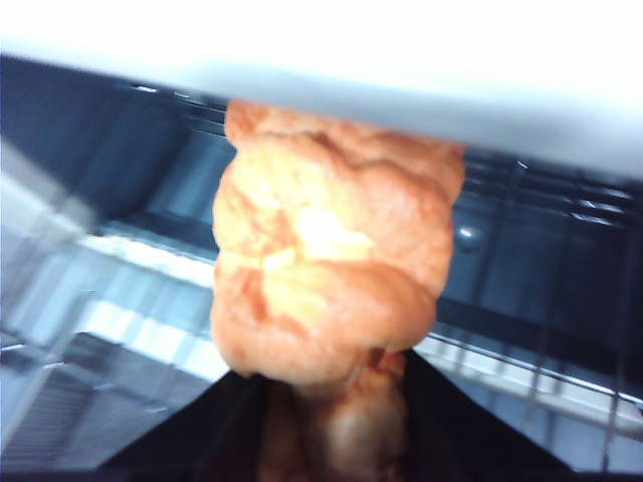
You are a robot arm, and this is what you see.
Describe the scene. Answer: A lumpy, golden-orange item that looks like bread is held up close to the camera, with dark gripper fingers at the bottom edge. Behind it is a blurry background with dark areas, pale strips and thin wire-like lines. A bright white band runs across the top of the view.
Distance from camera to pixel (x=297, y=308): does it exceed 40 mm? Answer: Yes
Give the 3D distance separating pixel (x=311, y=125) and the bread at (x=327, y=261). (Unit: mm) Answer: Approx. 27 mm
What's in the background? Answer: The background is a blurry, dark area with pale strips and what look like wire racks or grids.
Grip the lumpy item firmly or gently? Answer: Gently
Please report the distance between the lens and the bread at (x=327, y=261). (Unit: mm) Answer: Approx. 82 mm
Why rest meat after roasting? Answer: Resting lets the juices settle back through the meat, so less is lost when it is cut.
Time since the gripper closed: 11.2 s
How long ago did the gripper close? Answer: The gripper closed 11.2 seconds ago.
